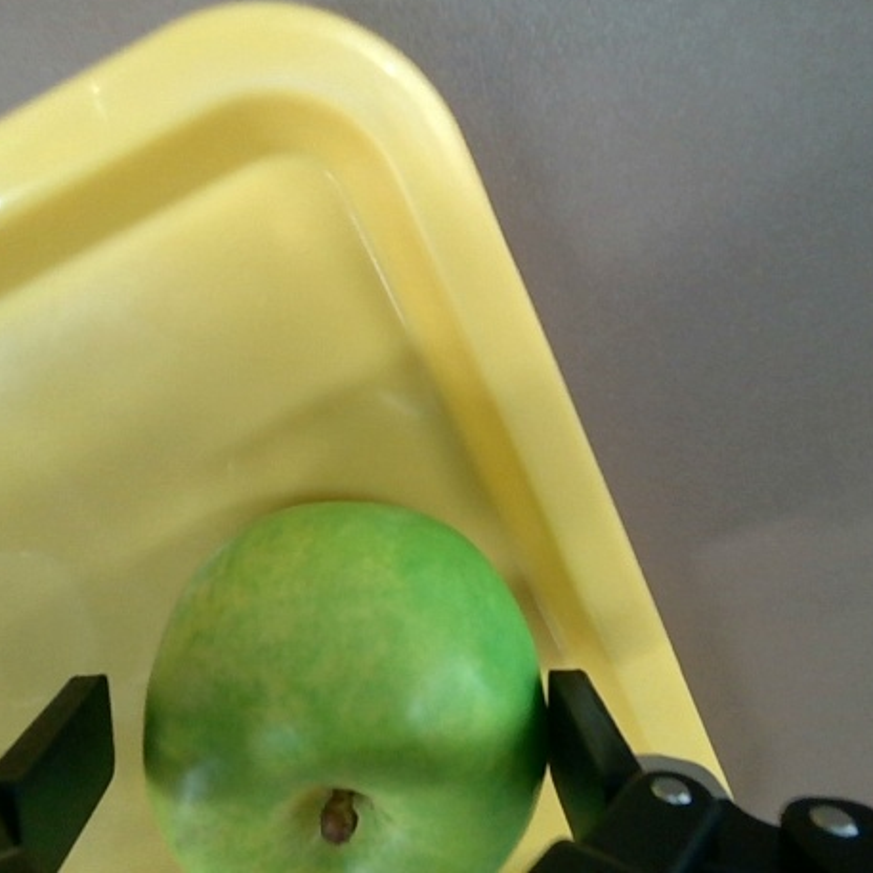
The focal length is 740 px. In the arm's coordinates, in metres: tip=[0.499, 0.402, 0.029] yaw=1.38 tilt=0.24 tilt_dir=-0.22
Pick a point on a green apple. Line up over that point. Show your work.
Green apple: pixel (346, 671)
Where the gripper would land: (329, 686)
Error right in the image ≈ 0.006 m
Error up in the image ≈ 0.027 m
Image right, in the arm's axes = (cos(yaw), sin(yaw)) = (cos(1.38), sin(1.38)) = (0.190, 0.982)
Image up, in the arm's axes = (-sin(yaw), cos(yaw)) = (-0.982, 0.190)
Move = error right × image right + error up × image up = 0.006 × (0.190, 0.982) + 0.027 × (-0.982, 0.190) = (-0.025, 0.011) m
Target = tip + move = (0.499, 0.402) + (-0.025, 0.011) = (0.474, 0.413) m
Length of the move = √((-0.025)² + 0.011²) = 0.027 m
Lined up already (within 0.02 m)? 0.027 ≥ 0.02, so no
